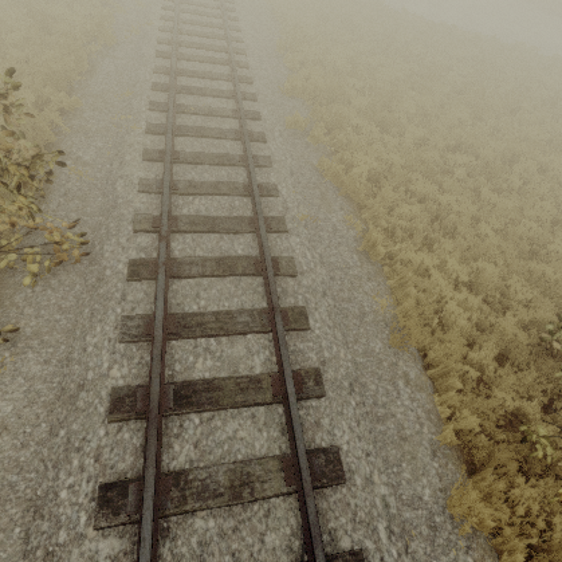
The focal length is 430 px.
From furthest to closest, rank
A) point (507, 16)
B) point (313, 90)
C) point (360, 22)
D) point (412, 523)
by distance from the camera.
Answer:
point (507, 16) > point (360, 22) > point (313, 90) > point (412, 523)

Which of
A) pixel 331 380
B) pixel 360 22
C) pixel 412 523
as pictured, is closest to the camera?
pixel 412 523

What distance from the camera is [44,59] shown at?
36.7 ft

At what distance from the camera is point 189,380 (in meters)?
5.50

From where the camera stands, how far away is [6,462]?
493cm

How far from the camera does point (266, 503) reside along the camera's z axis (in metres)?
4.73

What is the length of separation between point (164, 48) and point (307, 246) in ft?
27.4

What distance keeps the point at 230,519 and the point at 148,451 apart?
1.08 meters

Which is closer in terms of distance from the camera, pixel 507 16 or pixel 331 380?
pixel 331 380

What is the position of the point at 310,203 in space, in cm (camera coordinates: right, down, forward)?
(63, -159, 853)

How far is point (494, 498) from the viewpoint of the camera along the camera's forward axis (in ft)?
16.9

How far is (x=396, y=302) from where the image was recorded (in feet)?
23.9

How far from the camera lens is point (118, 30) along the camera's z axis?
42.7ft

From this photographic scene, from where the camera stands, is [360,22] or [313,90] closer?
[313,90]

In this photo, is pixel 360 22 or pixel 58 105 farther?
pixel 360 22

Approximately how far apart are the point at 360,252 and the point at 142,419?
4494mm

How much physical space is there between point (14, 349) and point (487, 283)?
746 centimetres

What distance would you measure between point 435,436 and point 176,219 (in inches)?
204

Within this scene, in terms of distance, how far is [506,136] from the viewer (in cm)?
1257

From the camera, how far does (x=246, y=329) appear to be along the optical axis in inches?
240

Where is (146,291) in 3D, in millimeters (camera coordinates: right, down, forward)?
(-1845, 119, 6386)

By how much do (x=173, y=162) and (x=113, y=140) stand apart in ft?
4.97

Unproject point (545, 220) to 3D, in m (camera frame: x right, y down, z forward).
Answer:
(6.37, -1.46, 9.52)
